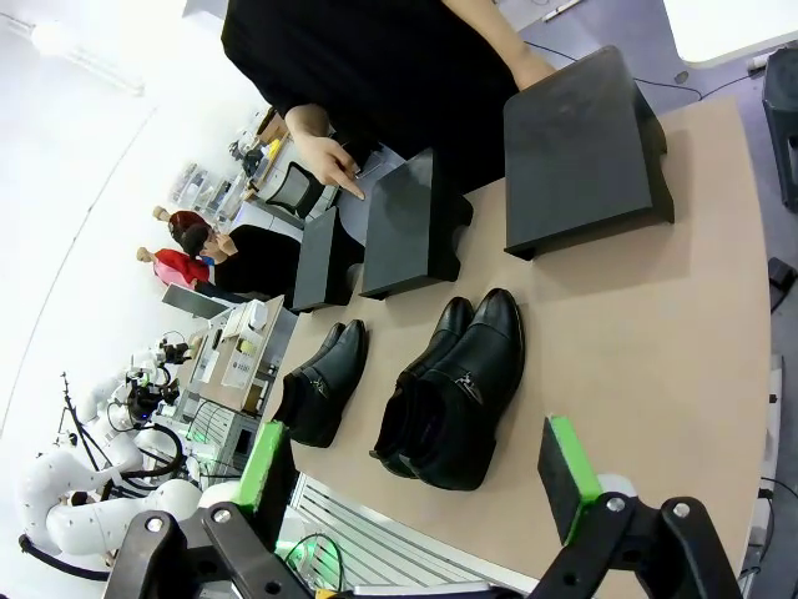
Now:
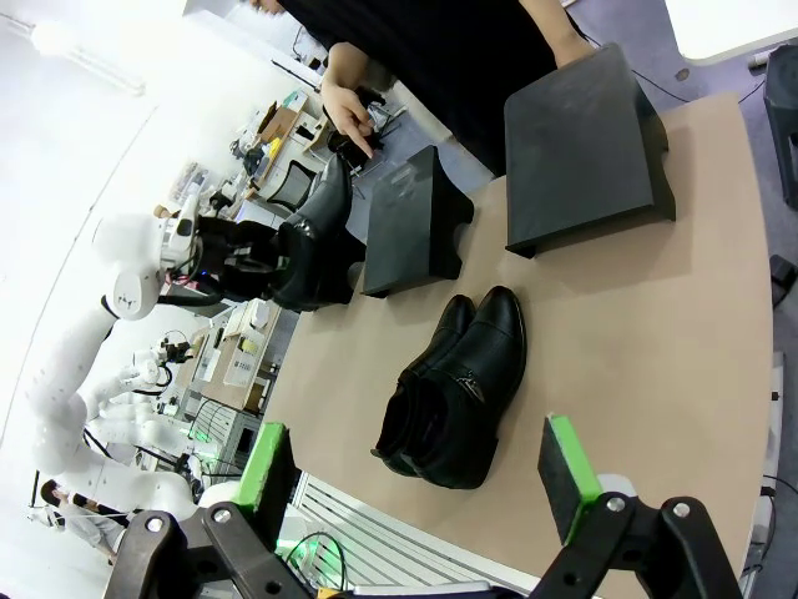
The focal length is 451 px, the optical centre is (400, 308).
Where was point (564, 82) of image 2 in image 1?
[562, 85]
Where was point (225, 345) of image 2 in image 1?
[223, 346]
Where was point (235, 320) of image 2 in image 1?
[233, 321]
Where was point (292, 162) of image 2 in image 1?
[291, 164]
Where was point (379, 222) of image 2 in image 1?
[378, 224]
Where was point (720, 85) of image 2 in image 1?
[718, 88]
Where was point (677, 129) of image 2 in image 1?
[676, 132]
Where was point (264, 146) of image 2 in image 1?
[264, 148]
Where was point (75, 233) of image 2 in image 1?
[74, 234]
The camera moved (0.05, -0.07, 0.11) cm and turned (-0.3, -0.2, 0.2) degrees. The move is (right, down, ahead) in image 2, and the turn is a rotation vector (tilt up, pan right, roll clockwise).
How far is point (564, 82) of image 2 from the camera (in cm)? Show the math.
Match in image 1: (562, 85)
Lens distortion: too large to triangulate
Depth ≈ 53.2 cm
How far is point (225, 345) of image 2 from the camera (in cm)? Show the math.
Match in image 1: (223, 346)
Lens distortion: too large to triangulate
Depth ≈ 255.1 cm
